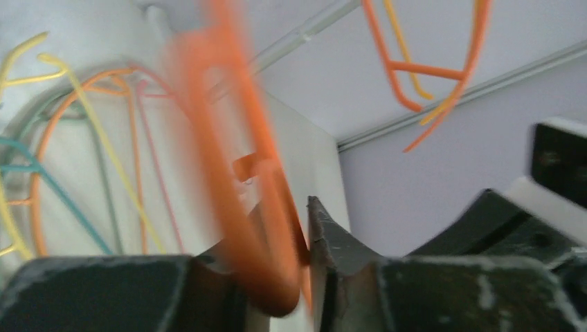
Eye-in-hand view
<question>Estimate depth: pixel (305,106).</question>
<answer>Roughly 84.0 centimeters from the viewpoint.</answer>
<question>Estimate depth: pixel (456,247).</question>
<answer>Roughly 15.6 centimeters from the viewpoint.</answer>
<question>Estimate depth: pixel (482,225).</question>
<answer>Roughly 15.7 centimeters from the viewpoint.</answer>
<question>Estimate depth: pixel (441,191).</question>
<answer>Roughly 81.7 centimeters from the viewpoint.</answer>
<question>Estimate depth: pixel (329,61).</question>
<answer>Roughly 68.5 centimeters from the viewpoint.</answer>
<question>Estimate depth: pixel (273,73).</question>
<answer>Roughly 70.7 centimeters from the viewpoint.</answer>
